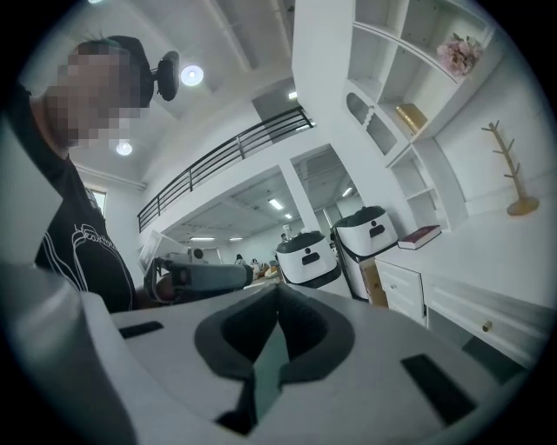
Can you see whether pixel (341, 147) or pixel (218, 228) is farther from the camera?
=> pixel (218, 228)
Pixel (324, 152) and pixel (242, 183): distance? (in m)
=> about 1.65 m
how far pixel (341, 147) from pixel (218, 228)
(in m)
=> about 4.48 m
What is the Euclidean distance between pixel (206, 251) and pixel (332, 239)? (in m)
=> about 6.73 m
